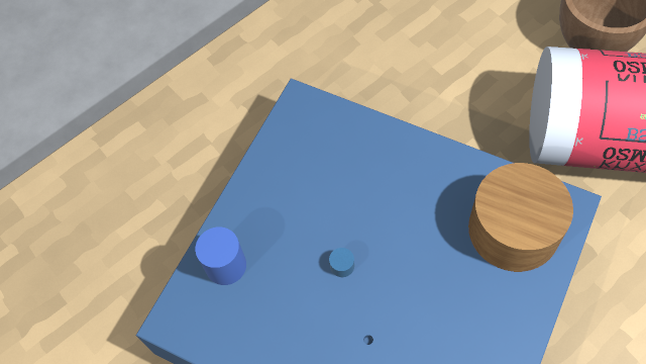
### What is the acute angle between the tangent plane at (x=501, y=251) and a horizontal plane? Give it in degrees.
approximately 90°

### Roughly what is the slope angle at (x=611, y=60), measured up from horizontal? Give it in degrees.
approximately 22°

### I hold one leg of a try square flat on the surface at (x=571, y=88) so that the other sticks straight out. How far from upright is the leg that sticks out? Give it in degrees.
approximately 16°

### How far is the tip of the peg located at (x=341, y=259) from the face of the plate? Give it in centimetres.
approximately 1 cm

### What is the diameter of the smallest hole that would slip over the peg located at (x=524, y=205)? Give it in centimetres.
approximately 4 cm

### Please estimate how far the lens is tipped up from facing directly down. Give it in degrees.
approximately 27°

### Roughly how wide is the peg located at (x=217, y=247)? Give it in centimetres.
approximately 2 cm

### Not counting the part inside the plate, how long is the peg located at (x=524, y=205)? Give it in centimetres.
approximately 3 cm

